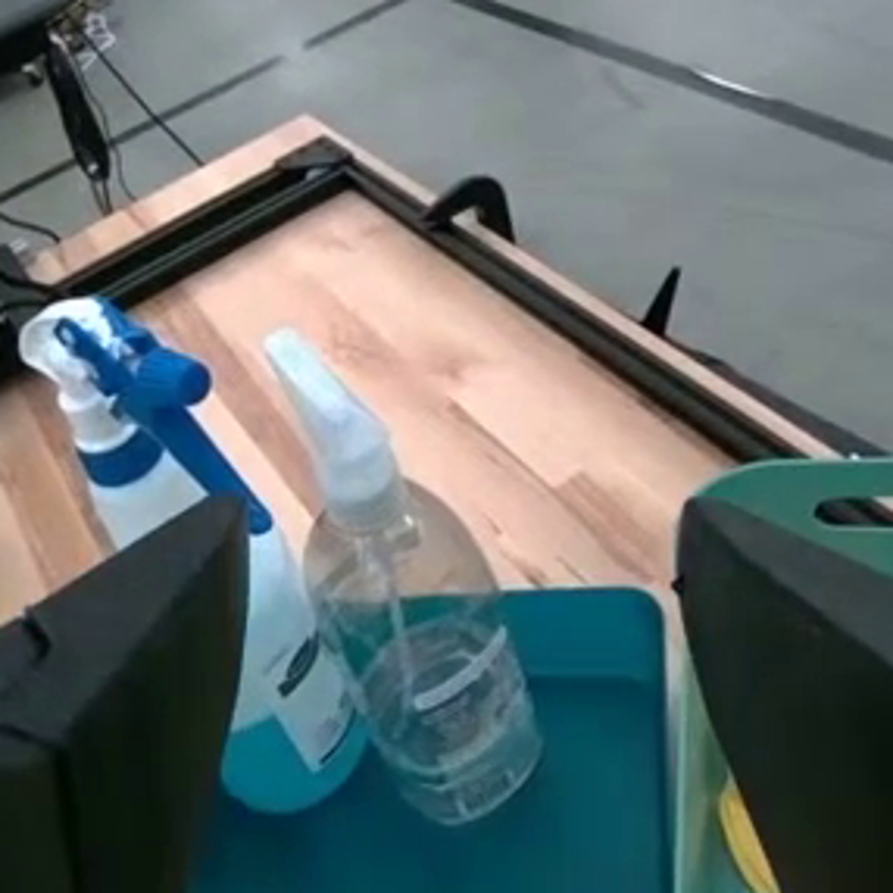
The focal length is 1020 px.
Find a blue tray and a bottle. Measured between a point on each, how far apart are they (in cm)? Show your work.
Blue tray: pixel (563, 857), depth ~ 48.0 cm
Bottle: pixel (394, 566), depth ~ 40.2 cm
Gap across the image ~ 17.4 cm
Depth gap = 48.0 - 40.2 = 7.8 cm
Straight-line distance = sqrt(gap across the image**2 + depth gap**2) = sqrt(17.4**2 + 7.8**2) = 19.1 cm
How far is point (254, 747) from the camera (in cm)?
47.4
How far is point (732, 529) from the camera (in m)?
0.093
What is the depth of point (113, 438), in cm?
38.5
